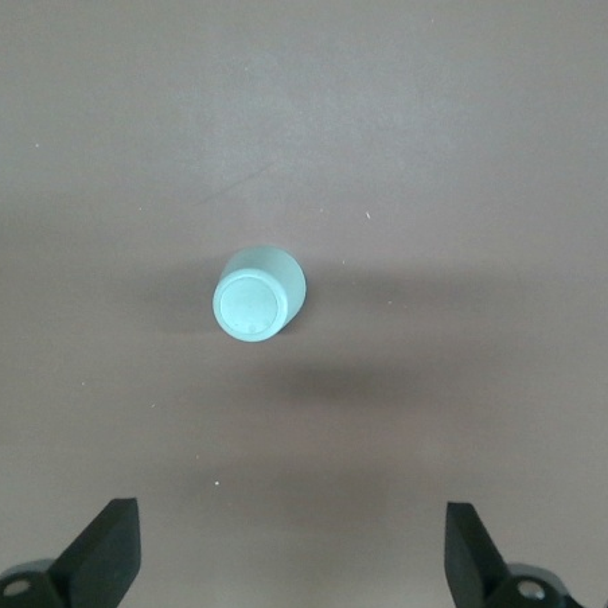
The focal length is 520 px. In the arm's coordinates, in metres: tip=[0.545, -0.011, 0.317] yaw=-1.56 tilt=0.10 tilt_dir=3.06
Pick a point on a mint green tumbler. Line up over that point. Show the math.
Mint green tumbler: at (258, 295)
Spot straight below the gripper: (320, 316)
Gap right in the image: about -0.044 m
Gap up in the image: about 0.033 m
Image right, in the arm's axes = (cos(yaw), sin(yaw)) = (cos(-1.56), sin(-1.56)) = (0.011, -1.000)
Image up, in the arm's axes = (-sin(yaw), cos(yaw)) = (1.000, 0.011)
Move = gap right * image right + gap up * image up = -0.044 * (0.011, -1.000) + 0.033 * (1.000, 0.011) = (0.033, 0.044) m
Target = tip + move = (0.545, -0.011) + (0.033, 0.044) = (0.578, 0.033) m
Length of the move = sqrt(0.033^2 + 0.044^2) = 0.055 m
Lined up before the move (within 0.02 m)? 0.055 >= 0.02, so no
